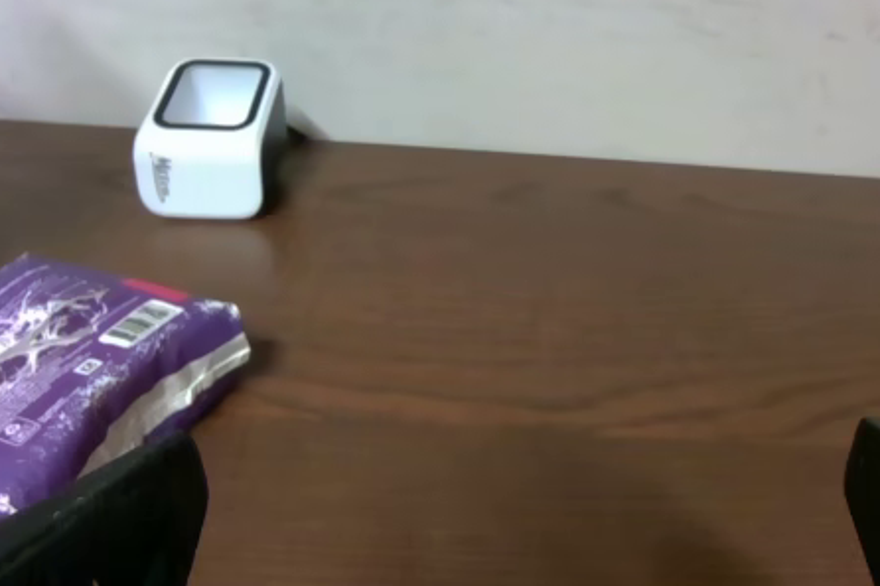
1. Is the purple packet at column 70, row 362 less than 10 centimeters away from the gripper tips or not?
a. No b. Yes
a
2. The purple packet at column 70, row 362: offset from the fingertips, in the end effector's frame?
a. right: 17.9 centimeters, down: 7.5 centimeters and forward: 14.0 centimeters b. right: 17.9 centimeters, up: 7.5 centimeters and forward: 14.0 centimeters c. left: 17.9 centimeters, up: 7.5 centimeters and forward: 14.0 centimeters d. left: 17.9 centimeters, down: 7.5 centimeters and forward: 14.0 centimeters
d
